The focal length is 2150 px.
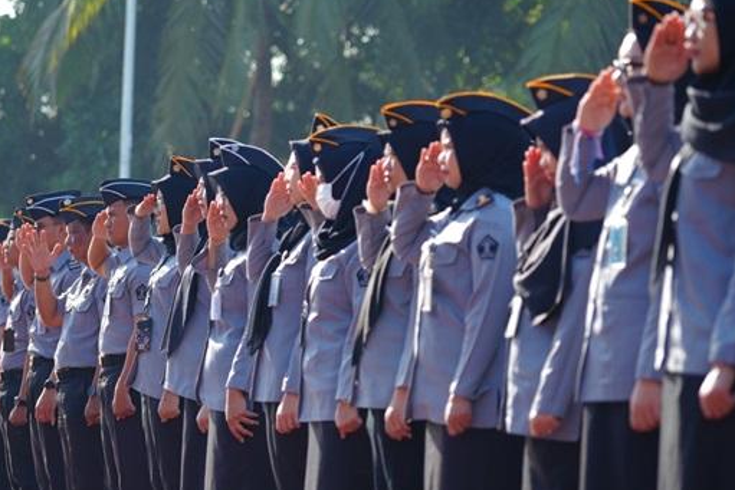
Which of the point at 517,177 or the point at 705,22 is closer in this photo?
the point at 705,22

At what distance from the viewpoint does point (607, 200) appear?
7236 mm

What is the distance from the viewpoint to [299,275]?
10239 mm

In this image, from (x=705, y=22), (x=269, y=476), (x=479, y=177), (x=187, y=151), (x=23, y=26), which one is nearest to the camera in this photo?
(x=705, y=22)

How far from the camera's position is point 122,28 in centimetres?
3111

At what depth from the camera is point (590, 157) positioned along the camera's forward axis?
7.25 metres

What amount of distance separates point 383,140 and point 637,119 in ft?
8.58

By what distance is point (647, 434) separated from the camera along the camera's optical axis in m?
6.79

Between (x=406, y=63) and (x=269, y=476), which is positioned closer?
(x=269, y=476)

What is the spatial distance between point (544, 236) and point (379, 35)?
71.2 feet

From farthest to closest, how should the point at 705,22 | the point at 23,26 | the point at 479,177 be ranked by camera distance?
the point at 23,26 → the point at 479,177 → the point at 705,22

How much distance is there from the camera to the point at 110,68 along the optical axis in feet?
109

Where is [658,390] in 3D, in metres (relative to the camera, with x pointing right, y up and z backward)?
(0.89, -0.45, -6.62)

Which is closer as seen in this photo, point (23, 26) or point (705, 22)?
point (705, 22)

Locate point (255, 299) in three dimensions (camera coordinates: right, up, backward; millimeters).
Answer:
(-543, -264, -10393)

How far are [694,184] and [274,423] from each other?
4.04 m

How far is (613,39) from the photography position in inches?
982

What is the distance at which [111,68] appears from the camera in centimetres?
3330

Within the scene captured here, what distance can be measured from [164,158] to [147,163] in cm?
139

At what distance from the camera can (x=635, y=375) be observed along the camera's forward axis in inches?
268

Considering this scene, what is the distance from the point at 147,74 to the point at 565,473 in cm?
2530

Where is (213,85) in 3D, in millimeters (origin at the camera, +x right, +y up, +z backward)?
(-1955, 2028, -27260)

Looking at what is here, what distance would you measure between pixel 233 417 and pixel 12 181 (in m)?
29.1
